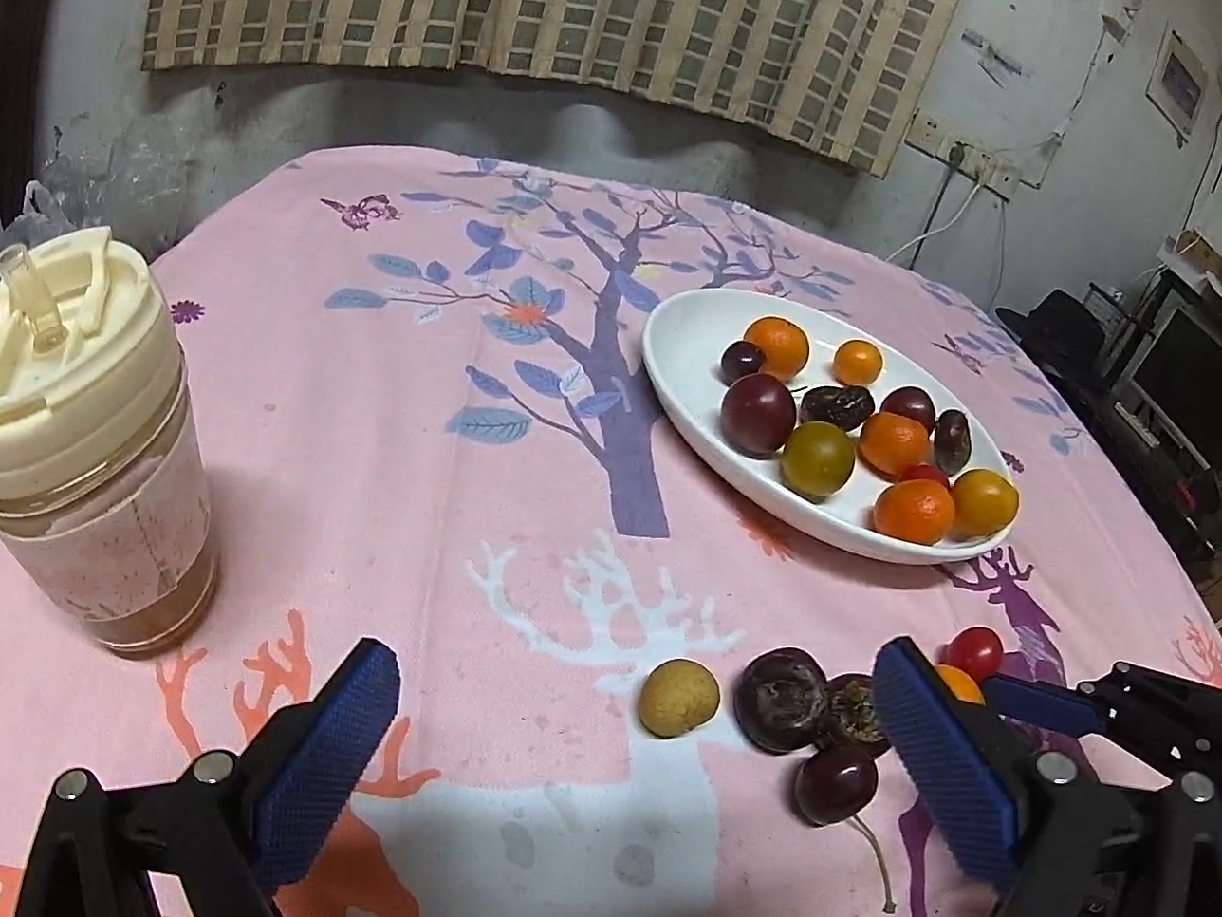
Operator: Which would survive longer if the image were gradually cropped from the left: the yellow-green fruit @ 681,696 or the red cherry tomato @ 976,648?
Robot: the red cherry tomato
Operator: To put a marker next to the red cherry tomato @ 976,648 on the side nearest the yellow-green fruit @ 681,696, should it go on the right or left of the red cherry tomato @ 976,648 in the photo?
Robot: left
